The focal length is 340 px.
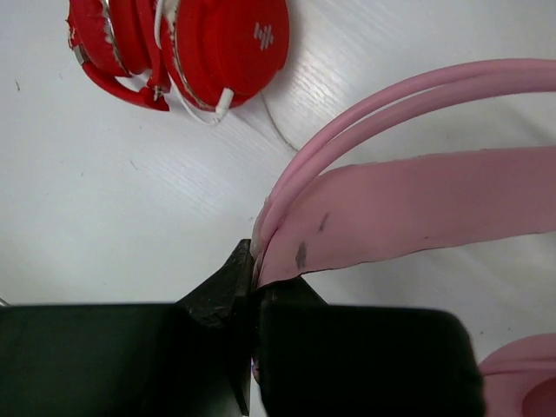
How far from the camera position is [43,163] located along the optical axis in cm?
32.3

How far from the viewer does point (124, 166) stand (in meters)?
0.304

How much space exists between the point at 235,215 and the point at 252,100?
9.6 cm

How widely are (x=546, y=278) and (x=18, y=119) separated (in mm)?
468

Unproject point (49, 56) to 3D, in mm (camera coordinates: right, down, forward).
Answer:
(-196, -134, 290)

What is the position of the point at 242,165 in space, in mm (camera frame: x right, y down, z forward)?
(-29, -38, 280)

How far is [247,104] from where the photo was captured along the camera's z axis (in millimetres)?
265

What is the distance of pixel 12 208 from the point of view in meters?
0.347

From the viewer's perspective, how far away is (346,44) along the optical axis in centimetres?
23.8

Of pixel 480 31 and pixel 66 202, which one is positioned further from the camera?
pixel 66 202

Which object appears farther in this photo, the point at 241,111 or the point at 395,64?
the point at 241,111

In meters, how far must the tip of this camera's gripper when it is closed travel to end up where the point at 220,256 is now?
0.168

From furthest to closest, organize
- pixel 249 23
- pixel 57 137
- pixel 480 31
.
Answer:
1. pixel 57 137
2. pixel 480 31
3. pixel 249 23

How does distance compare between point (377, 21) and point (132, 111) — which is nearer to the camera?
point (377, 21)

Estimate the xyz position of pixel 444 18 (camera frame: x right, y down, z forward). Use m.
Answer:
(0.109, -0.126, 0.221)

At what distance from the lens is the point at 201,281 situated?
1.057ft

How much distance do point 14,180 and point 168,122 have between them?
0.606 feet

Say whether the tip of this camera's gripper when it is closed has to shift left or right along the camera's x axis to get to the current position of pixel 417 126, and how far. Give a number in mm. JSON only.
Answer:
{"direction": "right", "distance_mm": 106}

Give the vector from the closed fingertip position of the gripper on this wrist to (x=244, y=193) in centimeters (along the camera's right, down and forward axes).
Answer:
(-2.2, -3.2, 13.7)

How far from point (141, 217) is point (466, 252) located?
0.915 feet

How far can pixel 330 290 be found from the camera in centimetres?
29.5

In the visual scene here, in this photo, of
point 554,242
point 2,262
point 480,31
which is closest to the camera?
point 480,31

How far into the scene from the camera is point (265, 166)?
27.6 cm

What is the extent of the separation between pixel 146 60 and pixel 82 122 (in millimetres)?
125

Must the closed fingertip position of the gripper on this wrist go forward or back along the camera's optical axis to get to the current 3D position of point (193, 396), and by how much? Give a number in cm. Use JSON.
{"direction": "back", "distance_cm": 10.3}

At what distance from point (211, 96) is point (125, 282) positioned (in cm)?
22.7

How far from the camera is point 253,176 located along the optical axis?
0.921ft
